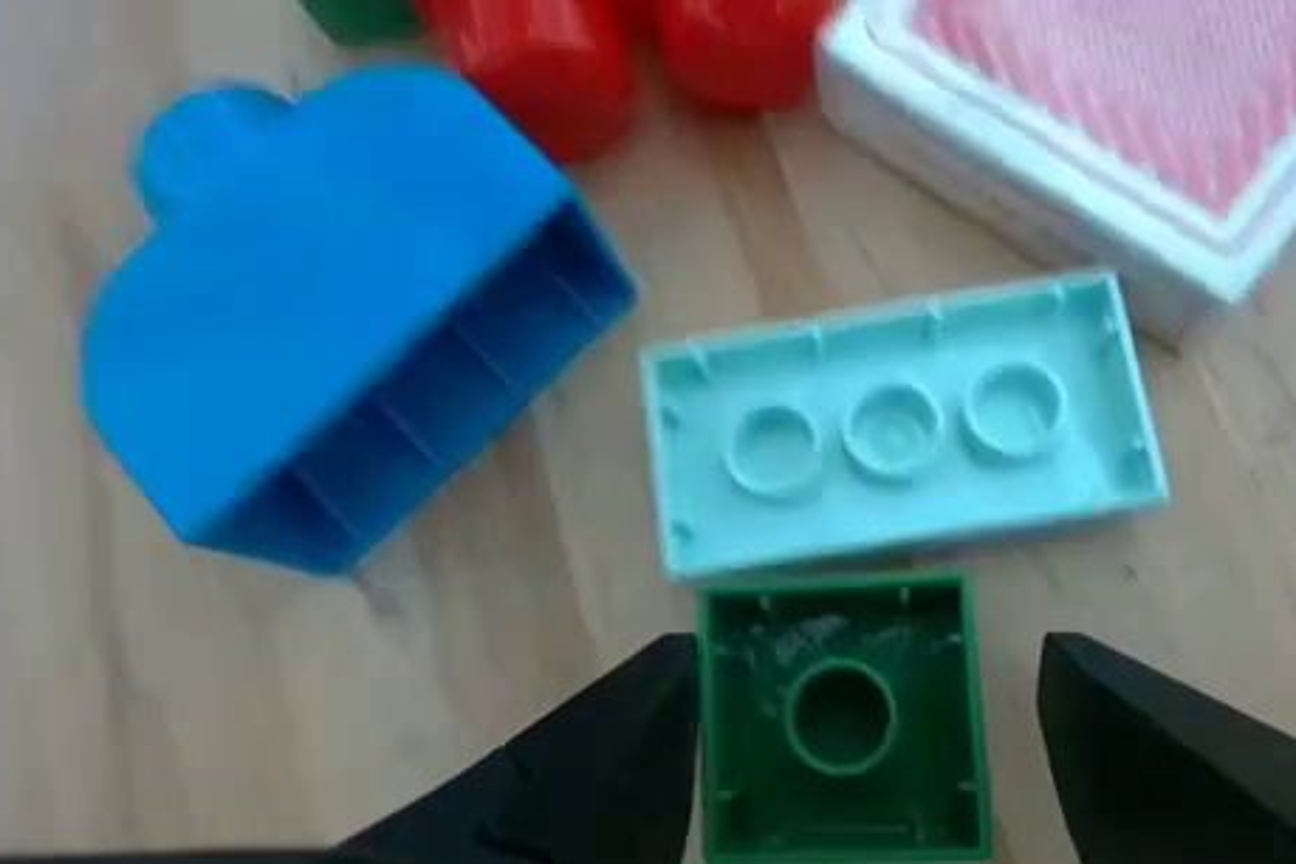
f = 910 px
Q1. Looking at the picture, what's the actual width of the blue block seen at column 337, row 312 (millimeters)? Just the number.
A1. 62

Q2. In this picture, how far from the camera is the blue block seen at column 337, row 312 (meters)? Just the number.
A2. 0.109

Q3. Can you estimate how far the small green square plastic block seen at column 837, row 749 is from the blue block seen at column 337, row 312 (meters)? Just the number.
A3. 0.079

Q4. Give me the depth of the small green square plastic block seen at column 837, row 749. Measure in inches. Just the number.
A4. 4.1

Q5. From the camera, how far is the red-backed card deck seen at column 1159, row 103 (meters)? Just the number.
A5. 0.117

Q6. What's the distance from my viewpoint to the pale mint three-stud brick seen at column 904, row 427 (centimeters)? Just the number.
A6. 11.9

